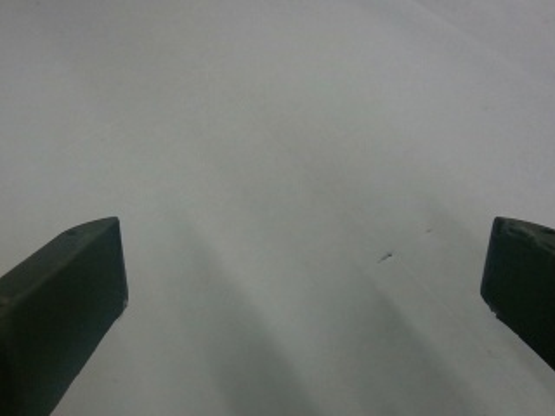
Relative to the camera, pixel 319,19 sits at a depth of 0.191 m.
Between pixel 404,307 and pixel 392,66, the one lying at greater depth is pixel 392,66.
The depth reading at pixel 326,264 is 0.133 m.
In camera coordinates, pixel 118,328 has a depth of 0.126 m.
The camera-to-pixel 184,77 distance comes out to 0.178 m.
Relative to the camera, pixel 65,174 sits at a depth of 0.156 m.
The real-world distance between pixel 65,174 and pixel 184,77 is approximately 0.069 m.
